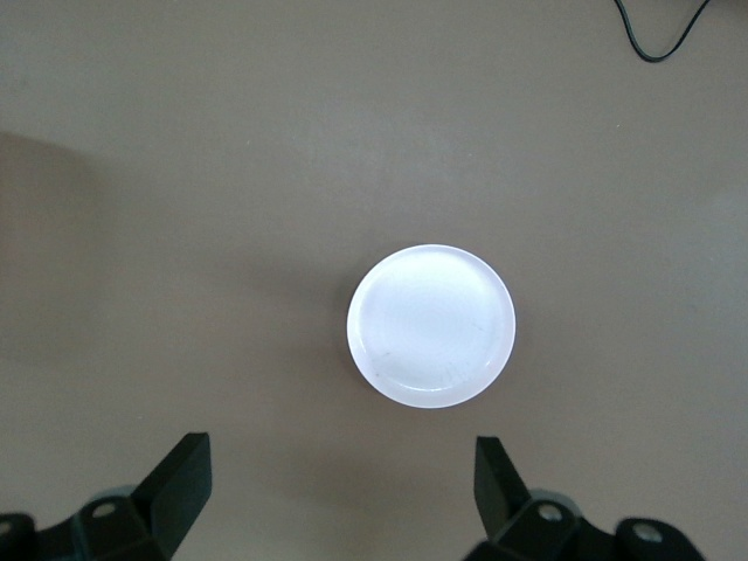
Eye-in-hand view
The physical width of the plate comes out to seven inches.
The plate is at a depth of twenty inches.
